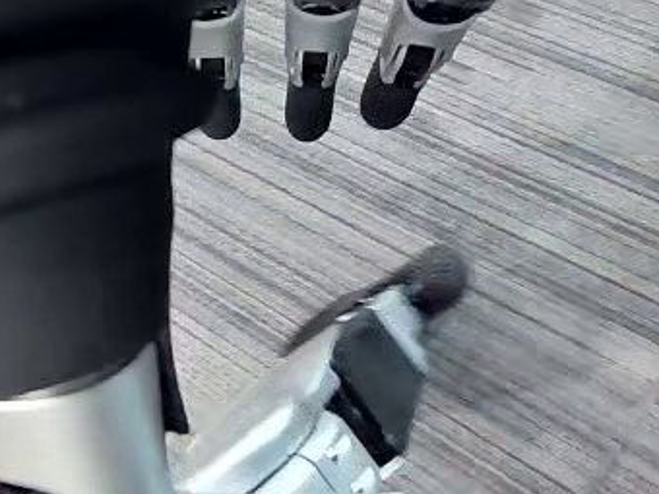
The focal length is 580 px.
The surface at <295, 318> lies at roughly 61.6 centimetres from the camera.
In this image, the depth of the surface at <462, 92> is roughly 64.4 centimetres.
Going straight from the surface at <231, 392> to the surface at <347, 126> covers 31.1 centimetres.
